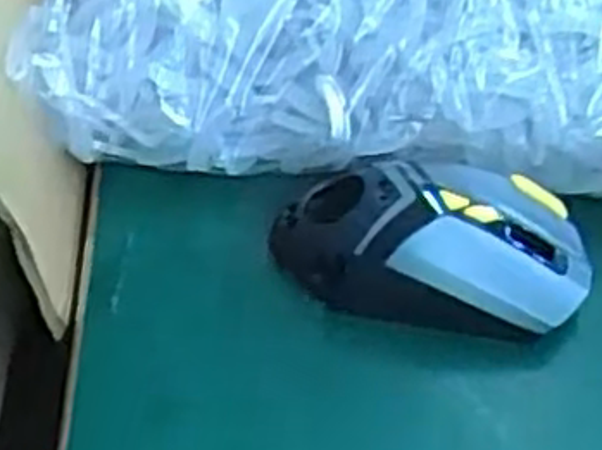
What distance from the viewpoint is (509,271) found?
41.0 cm

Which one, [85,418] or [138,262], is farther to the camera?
[138,262]

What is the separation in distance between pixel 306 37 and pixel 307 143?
44 mm

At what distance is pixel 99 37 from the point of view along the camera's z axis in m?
0.450

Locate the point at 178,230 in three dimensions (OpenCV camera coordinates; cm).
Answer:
(-5.0, 0.2, 45.4)

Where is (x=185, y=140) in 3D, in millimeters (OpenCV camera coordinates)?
(-47, -35, 453)

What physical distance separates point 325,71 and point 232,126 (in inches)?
1.76

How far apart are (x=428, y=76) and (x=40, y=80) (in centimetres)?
15.3

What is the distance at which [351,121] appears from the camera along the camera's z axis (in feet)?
1.485

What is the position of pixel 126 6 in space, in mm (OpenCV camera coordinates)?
(-71, -90, 451)

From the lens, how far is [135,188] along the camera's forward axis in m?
0.466

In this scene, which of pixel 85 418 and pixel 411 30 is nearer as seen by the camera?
pixel 85 418

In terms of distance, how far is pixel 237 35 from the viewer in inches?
17.90

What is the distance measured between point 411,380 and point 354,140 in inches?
4.11

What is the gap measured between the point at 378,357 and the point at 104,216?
0.426ft

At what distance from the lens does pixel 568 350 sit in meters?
0.423

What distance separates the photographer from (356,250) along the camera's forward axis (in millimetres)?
414

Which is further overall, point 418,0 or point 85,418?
point 418,0

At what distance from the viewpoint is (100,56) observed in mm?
450

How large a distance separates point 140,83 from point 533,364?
190 mm

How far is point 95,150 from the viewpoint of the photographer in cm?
45.8
